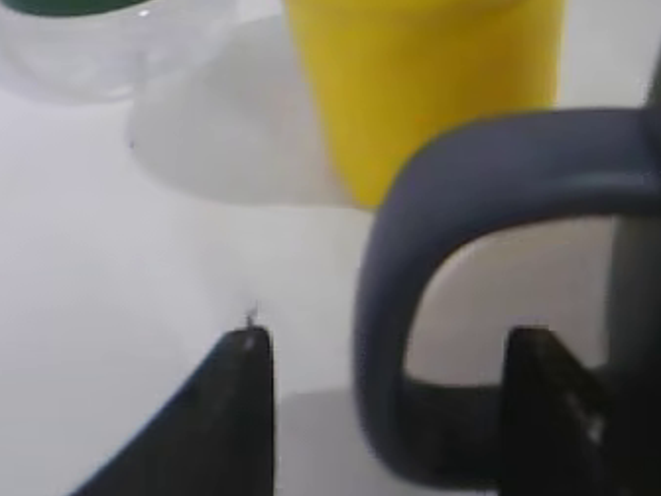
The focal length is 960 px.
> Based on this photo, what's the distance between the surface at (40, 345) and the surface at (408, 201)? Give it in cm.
9.8cm.
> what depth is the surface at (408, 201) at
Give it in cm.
10.6cm.
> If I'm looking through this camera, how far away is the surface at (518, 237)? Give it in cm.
18.1cm.
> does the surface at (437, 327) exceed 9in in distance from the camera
No.
